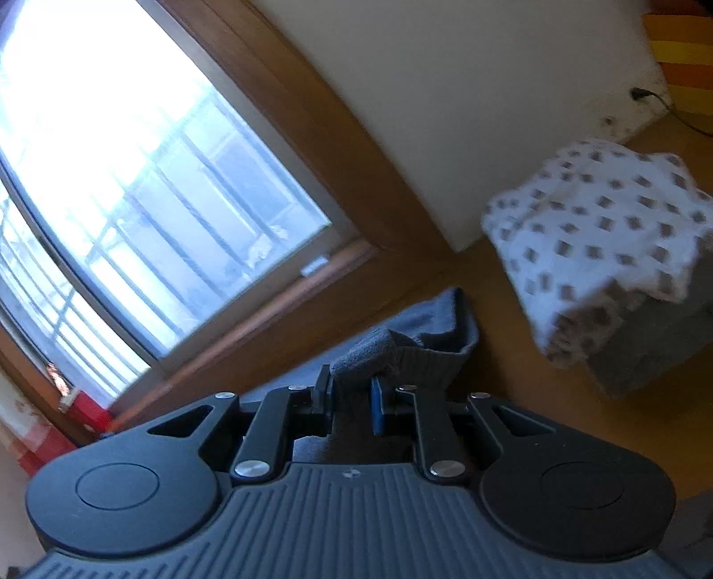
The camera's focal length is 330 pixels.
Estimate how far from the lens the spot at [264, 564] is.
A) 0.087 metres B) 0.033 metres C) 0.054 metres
B)
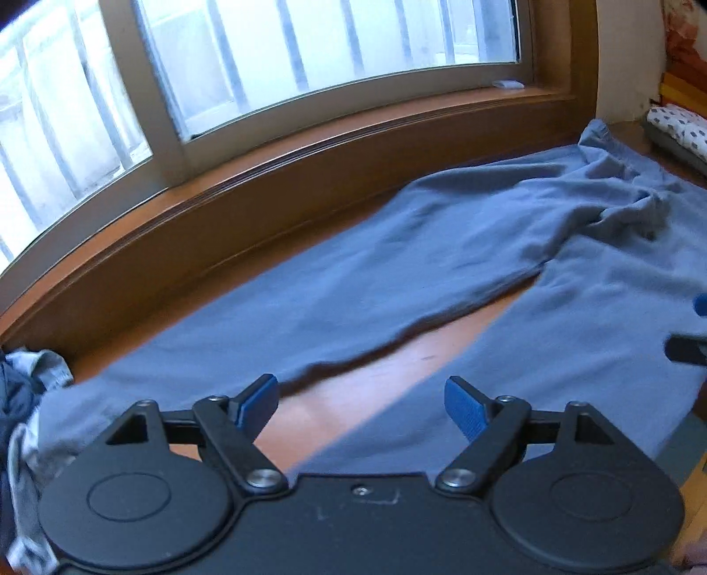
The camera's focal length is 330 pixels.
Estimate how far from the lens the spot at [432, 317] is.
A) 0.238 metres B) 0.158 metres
A)
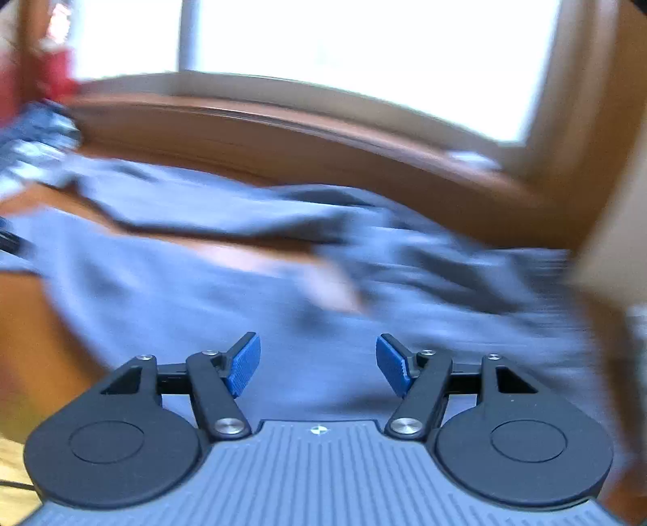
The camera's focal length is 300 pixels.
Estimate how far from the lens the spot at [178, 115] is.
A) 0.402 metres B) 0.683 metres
A)
